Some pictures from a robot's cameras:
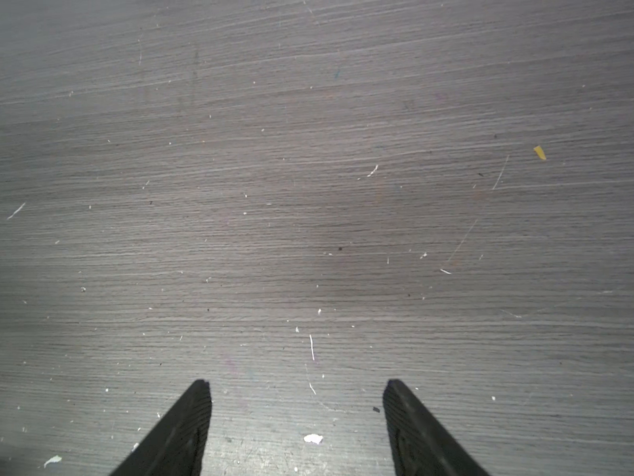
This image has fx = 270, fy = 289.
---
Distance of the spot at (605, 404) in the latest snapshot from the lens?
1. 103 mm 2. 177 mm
2

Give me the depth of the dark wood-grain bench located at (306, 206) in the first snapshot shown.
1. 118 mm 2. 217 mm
2

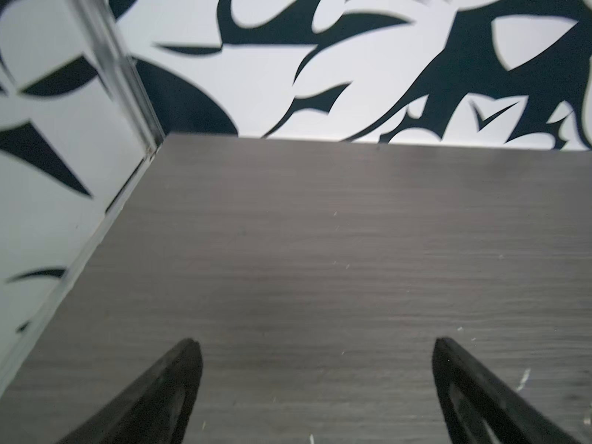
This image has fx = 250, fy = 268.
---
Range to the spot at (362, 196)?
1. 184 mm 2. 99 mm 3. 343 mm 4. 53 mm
3

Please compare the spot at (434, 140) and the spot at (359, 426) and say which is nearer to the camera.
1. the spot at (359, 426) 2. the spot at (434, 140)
1

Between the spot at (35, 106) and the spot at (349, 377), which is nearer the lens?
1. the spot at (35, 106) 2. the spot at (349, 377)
2

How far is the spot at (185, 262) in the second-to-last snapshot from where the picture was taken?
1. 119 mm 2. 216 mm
2

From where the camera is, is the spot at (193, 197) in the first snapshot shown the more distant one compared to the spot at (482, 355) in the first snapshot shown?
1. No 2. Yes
2

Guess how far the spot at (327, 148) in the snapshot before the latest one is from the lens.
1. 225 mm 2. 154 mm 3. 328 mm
1

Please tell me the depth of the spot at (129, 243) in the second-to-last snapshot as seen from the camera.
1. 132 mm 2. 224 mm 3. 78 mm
2

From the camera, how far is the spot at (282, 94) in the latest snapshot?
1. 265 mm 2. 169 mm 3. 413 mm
3

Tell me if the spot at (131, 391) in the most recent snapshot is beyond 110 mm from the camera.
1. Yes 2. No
2

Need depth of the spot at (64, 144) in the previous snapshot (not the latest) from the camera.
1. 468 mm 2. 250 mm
2

